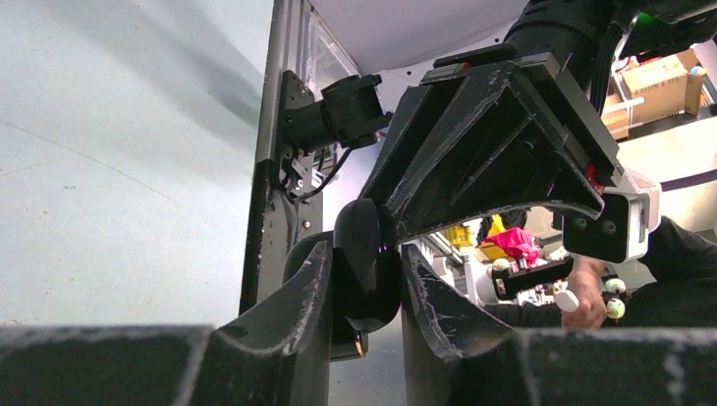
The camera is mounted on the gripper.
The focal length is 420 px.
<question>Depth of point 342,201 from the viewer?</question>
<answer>69.0 centimetres</answer>
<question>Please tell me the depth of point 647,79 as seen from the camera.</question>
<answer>360.7 centimetres</answer>
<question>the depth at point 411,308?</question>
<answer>11.0 centimetres</answer>
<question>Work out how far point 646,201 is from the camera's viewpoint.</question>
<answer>23.3 centimetres</answer>
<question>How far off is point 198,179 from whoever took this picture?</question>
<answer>43.6 centimetres</answer>
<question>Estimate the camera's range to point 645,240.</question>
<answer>24.2 centimetres</answer>
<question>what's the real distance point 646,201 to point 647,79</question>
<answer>429.0 centimetres</answer>
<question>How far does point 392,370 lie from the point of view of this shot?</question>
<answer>69.0 centimetres</answer>
